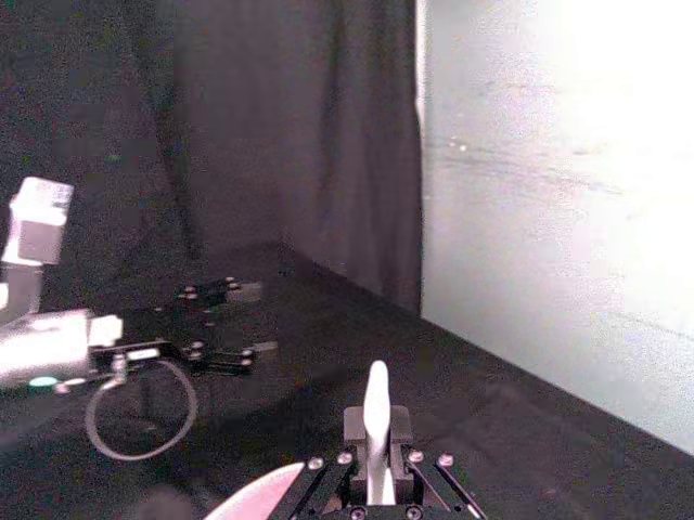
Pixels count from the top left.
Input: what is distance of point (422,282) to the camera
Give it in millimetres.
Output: 986 millimetres
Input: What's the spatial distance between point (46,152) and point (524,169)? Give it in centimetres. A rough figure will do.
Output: 77 centimetres
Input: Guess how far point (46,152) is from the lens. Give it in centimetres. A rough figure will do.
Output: 64 centimetres
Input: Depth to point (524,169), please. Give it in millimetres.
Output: 726 millimetres
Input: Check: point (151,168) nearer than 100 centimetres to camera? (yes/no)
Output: Yes
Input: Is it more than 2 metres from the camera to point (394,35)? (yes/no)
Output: No
